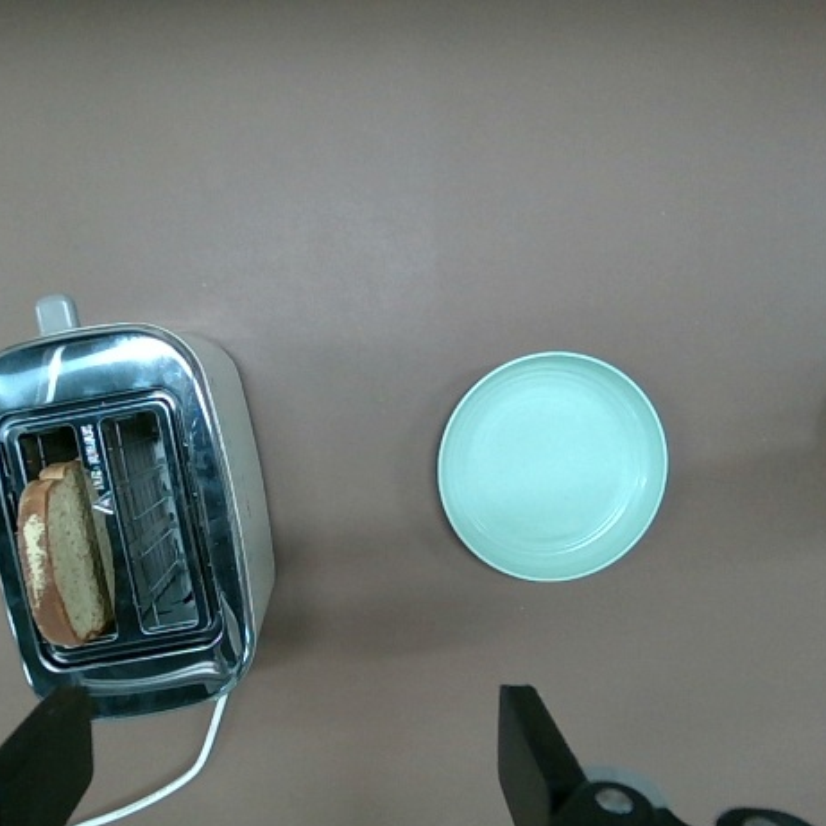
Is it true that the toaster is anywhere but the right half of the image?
yes
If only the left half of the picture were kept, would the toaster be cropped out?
no
